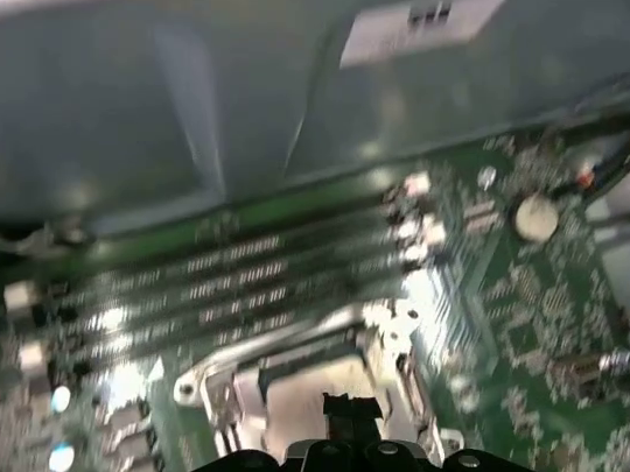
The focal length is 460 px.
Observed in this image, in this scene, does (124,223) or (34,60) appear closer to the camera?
(34,60)

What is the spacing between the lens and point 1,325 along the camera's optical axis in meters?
0.17

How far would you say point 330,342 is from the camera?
183 millimetres

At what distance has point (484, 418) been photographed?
19.4 centimetres

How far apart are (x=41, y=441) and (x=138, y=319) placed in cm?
5.5

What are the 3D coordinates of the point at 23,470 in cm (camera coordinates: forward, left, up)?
(16.6, 10.5, -8.5)

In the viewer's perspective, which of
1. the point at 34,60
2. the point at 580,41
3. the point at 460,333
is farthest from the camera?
the point at 460,333

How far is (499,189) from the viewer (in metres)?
0.21

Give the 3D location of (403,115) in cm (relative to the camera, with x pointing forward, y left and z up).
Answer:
(14.2, -2.7, 3.7)

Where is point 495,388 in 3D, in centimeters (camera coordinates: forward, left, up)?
(19.6, -7.8, -6.6)

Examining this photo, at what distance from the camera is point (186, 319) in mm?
180

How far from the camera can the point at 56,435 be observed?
0.555 ft

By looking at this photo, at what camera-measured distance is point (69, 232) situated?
16.9cm

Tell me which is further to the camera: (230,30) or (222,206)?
(222,206)

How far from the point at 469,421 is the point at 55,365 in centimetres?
16.2

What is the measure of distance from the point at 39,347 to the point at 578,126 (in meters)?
0.26

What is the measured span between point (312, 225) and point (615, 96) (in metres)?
0.15

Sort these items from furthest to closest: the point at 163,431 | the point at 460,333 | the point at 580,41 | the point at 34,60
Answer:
the point at 460,333
the point at 163,431
the point at 580,41
the point at 34,60

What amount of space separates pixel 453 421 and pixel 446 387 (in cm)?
1.4

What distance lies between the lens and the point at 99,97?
0.09 metres

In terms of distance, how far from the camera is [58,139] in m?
0.10

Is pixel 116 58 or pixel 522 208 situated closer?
pixel 116 58

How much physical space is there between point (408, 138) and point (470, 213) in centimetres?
5.4
